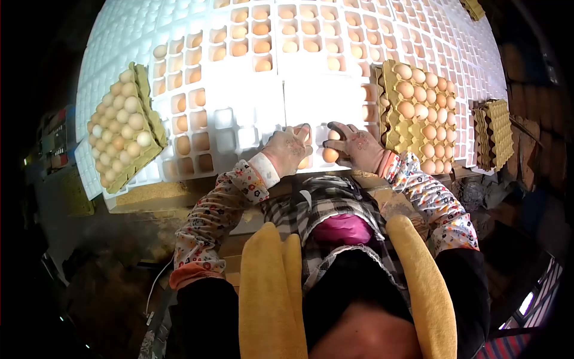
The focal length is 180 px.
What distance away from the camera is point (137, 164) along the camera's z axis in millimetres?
335

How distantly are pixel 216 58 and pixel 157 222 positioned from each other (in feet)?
4.769

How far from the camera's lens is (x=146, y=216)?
1123mm

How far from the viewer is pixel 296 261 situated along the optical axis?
0.662 ft

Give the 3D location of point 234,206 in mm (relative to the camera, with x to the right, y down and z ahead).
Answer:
(-106, 39, 281)

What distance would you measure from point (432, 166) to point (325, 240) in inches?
15.37

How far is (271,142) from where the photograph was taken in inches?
13.35

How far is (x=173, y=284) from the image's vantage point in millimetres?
184

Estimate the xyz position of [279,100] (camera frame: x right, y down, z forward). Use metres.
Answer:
(-0.051, -0.201, 0.417)

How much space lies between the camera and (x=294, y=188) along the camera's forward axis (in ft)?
1.534

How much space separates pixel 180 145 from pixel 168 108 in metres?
0.109

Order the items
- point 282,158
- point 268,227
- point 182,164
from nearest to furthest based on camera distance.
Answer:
point 268,227, point 282,158, point 182,164

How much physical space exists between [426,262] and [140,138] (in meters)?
0.570

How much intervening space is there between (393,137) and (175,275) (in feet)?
1.639

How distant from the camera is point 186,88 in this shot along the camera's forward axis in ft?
1.153

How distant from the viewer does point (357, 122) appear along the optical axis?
0.438 meters

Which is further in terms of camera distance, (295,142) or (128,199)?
(128,199)

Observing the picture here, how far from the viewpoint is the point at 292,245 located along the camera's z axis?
229 millimetres

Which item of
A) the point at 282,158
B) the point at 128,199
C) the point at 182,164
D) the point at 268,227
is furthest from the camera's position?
the point at 128,199

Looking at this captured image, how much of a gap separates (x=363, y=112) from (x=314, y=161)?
0.608 feet

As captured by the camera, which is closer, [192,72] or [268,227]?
[268,227]

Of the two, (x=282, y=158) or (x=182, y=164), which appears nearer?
(x=282, y=158)

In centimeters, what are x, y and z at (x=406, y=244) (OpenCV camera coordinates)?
(14.2, 8.2, 20.7)
